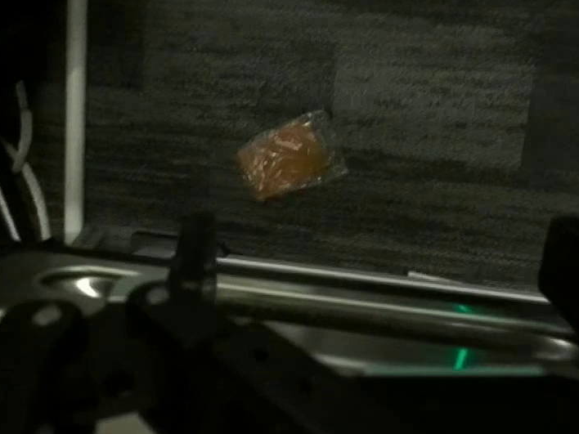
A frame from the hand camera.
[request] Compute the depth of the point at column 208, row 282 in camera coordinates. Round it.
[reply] That's 14 centimeters.
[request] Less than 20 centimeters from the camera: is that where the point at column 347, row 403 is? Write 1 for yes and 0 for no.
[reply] 1
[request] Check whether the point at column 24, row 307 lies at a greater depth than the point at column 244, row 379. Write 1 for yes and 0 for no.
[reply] 1
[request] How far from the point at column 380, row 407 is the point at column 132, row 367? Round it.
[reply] ~5 centimeters
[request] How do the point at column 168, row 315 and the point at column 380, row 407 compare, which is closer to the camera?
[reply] The point at column 380, row 407, it seems.
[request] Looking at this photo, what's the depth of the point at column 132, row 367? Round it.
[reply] The point at column 132, row 367 sits about 11 centimeters away.
